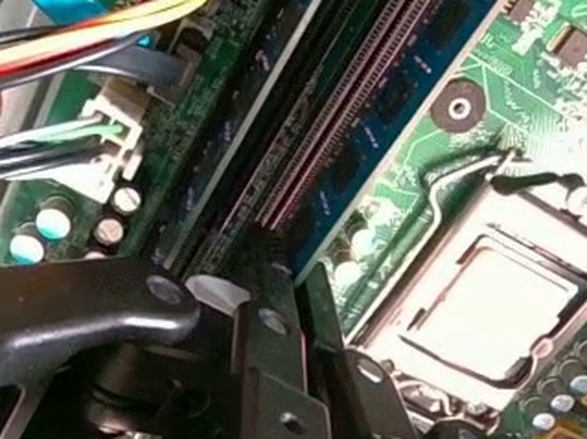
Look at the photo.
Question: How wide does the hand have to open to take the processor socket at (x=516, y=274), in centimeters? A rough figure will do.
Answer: 6 centimeters.

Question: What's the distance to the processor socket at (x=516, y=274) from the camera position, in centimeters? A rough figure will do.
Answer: 18 centimeters.

